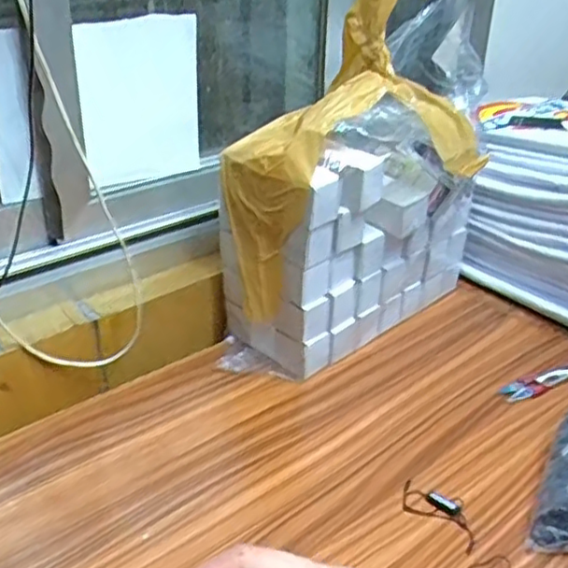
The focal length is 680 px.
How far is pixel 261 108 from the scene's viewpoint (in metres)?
0.935

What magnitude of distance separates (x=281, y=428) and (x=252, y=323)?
13.2cm

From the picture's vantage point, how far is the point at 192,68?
0.716 metres

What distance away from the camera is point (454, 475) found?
600mm

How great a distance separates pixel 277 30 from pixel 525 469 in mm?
584

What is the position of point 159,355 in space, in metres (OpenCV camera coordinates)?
(-0.135, 0.077, 0.740)

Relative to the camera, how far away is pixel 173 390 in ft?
2.279

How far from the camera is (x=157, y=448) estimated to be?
2.033 ft

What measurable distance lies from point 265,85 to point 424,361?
428mm

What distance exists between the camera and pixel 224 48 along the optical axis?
0.922m

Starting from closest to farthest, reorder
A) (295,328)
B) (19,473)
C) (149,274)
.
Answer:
1. (19,473)
2. (295,328)
3. (149,274)

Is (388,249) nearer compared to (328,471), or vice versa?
(328,471)

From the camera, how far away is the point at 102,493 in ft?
1.879

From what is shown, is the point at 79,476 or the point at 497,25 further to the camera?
the point at 497,25

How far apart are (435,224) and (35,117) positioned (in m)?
0.435

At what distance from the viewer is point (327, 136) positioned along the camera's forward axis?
1.972ft

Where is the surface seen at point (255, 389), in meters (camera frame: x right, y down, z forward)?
(-0.029, 0.106, 0.693)

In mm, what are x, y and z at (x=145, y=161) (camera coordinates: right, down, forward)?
(-156, -138, 759)

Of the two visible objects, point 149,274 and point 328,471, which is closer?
point 328,471

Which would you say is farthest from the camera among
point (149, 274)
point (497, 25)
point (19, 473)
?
point (497, 25)

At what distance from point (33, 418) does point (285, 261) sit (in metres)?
0.287

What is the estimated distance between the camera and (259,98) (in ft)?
3.039

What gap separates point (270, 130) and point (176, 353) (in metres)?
0.263
